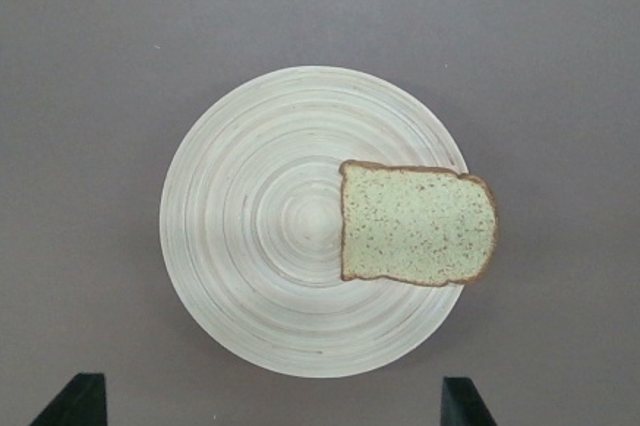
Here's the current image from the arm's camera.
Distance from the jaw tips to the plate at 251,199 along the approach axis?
About 0.395 m.
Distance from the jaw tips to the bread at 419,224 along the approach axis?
About 0.352 m.
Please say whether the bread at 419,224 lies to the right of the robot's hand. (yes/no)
yes
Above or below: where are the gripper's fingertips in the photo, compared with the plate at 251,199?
In the photo, the gripper's fingertips are below the plate at 251,199.
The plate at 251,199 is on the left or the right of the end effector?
Going by the photo, left.
